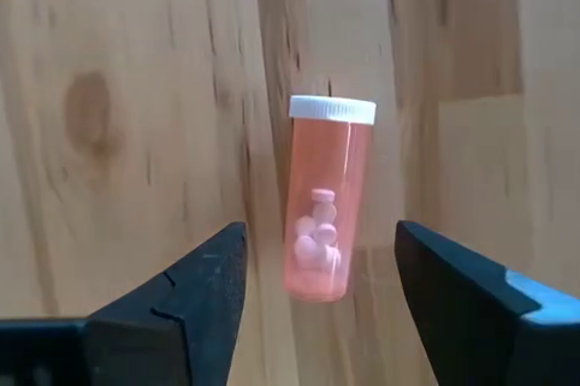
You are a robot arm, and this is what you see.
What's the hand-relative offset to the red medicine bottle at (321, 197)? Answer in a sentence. That's 0.0 cm to the left, 0.1 cm up and 2.3 cm forward.
